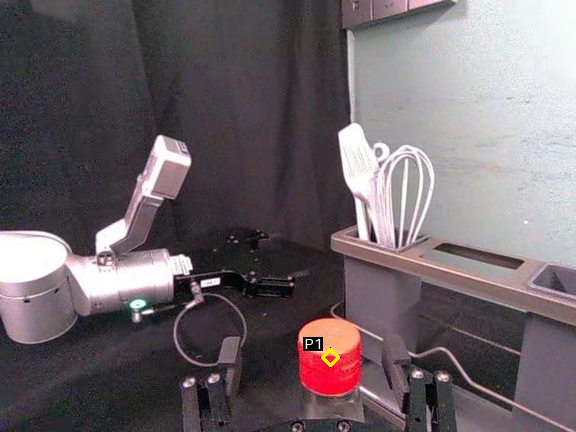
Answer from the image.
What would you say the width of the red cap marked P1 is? ~1.1 inches
